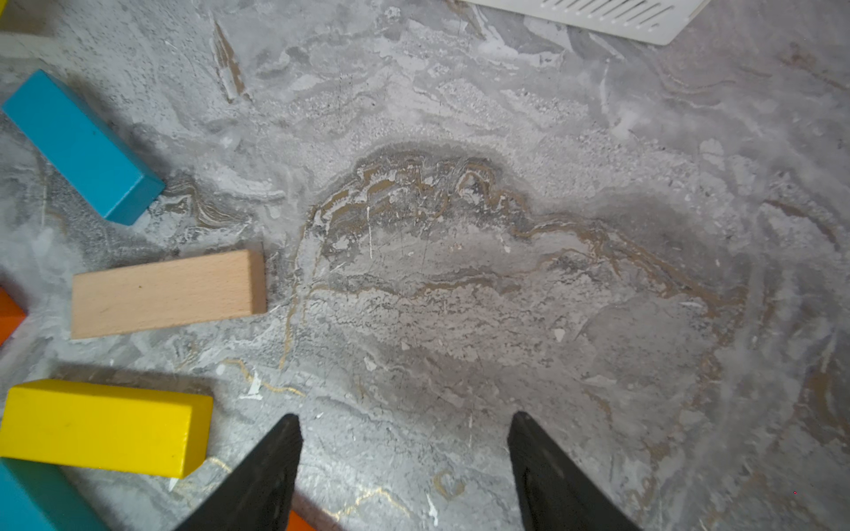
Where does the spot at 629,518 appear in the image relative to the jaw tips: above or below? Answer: The spot at 629,518 appears below the jaw tips in the image.
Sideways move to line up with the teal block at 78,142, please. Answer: Just about 7.0 inches left.
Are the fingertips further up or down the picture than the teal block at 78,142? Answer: In the picture, the fingertips appear further down.
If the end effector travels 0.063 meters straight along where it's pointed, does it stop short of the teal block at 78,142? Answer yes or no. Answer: Yes.
